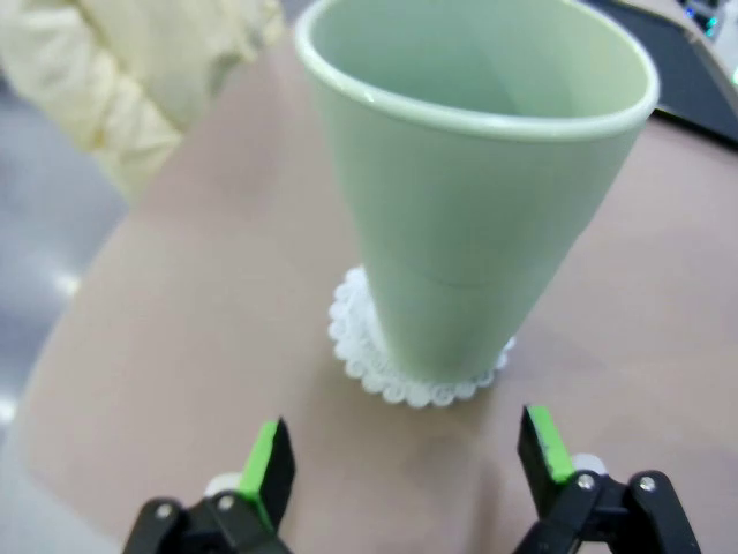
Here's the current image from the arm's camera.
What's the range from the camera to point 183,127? ~551 millimeters
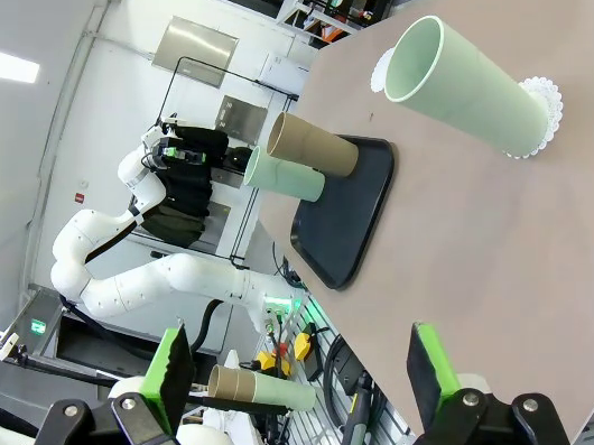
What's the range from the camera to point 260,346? ~1355 millimeters
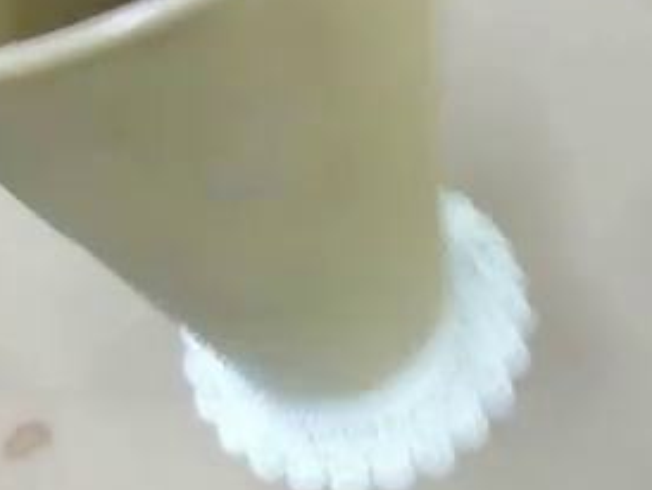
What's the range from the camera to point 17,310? ~266 millimeters
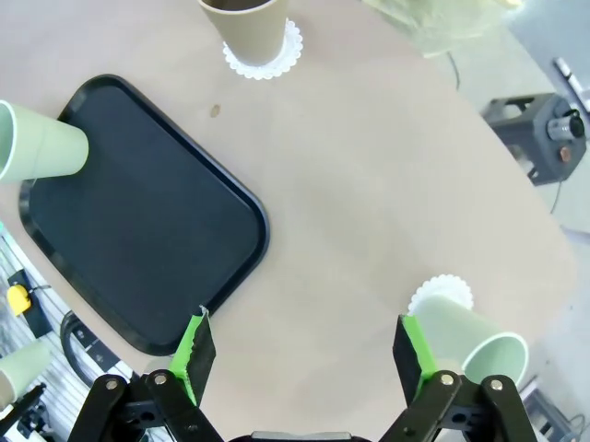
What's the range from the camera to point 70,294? ~402 millimeters
